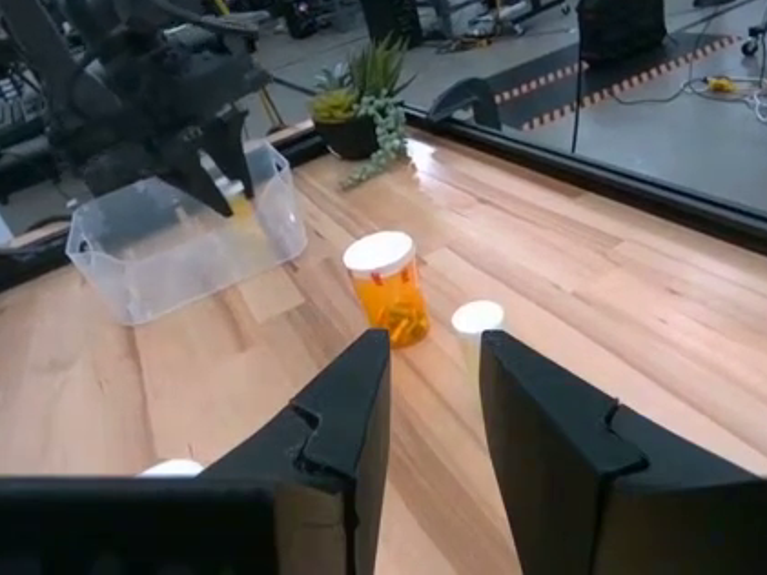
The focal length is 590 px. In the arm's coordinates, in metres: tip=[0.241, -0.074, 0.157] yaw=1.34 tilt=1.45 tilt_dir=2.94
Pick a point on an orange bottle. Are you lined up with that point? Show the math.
Orange bottle: at (385, 290)
Going straight down, the gripper lands: below the picture
Error right in the picture ≈ -0.045 m
Error up in the picture ≈ 0.232 m
Picture right, in the arm's axes = (cos(yaw), sin(yaw)) = (cos(1.34), sin(1.34)) = (0.229, 0.973)
Picture up, in the arm's axes = (-sin(yaw), cos(yaw)) = (-0.973, 0.229)
Move = error right × picture right + error up × picture up = -0.045 × (0.229, 0.973) + 0.232 × (-0.973, 0.229) = (-0.236, 0.009) m
New position = tip + move = (0.241, -0.074) + (-0.236, 0.009) = (0.005, -0.065) m
Length of the move = √((-0.236)² + 0.009²) = 0.236 m
Lined up (within 0.02 m)? 0.236 ≥ 0.02, so no
